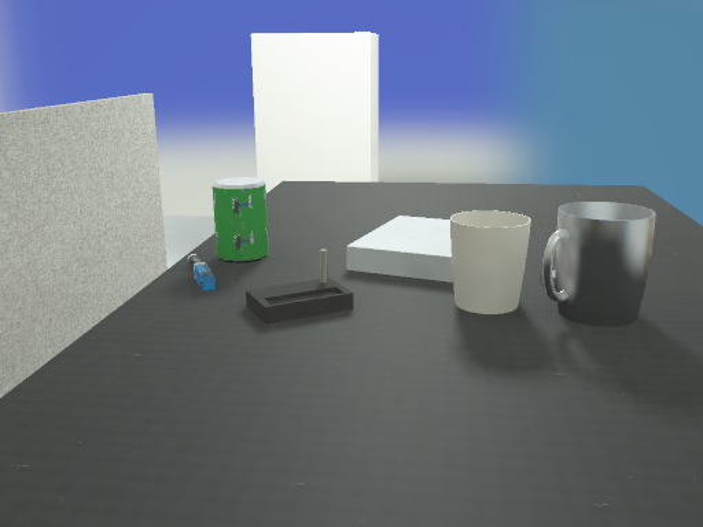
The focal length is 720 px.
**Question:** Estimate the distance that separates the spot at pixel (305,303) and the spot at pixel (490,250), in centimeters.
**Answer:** 21

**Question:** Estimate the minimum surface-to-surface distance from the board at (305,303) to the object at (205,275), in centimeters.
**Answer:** 8

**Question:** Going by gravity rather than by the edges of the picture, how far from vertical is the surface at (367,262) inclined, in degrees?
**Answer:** 0

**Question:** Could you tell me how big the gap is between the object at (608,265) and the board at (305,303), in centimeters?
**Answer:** 21

